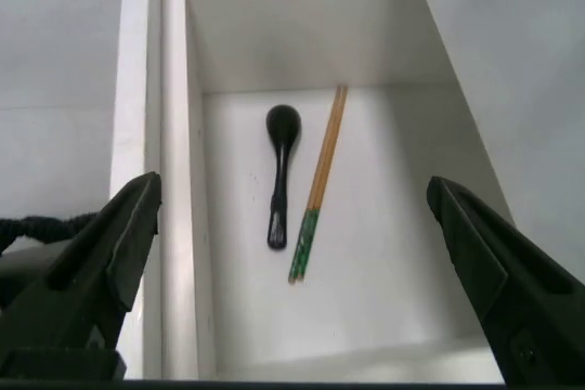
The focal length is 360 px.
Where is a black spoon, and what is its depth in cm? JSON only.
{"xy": [283, 115], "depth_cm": 38.0}
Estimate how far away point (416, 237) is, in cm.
35.8
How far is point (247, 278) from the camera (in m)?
0.336
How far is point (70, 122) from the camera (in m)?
0.816
